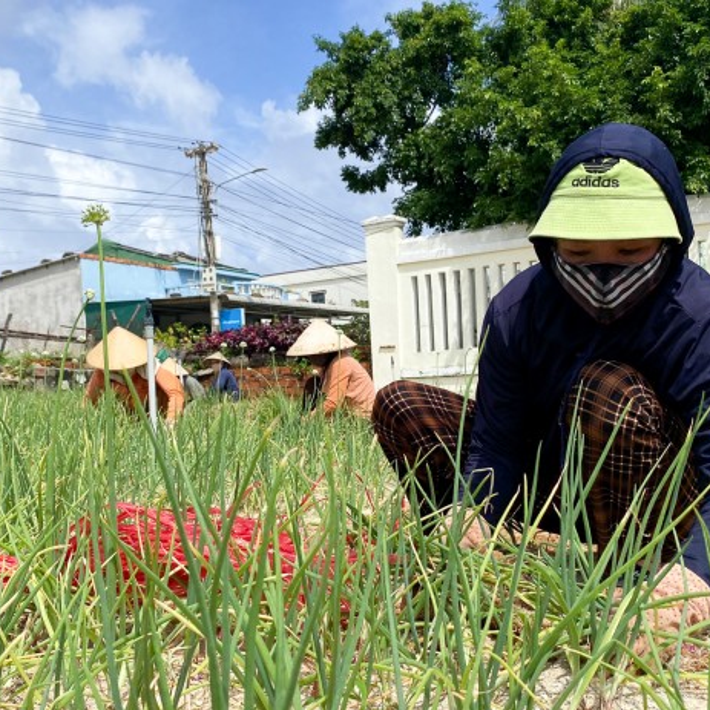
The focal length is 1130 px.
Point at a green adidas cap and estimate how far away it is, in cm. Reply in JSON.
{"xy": [608, 204], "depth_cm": 184.2}
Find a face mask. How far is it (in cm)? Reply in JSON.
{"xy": [609, 284], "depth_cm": 190.8}
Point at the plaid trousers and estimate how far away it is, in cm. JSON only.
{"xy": [586, 407], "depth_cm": 190.7}
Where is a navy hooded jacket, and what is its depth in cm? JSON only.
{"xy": [644, 341], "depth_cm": 197.8}
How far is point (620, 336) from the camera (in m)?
2.010
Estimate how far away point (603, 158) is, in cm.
188.7
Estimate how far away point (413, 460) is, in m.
2.274
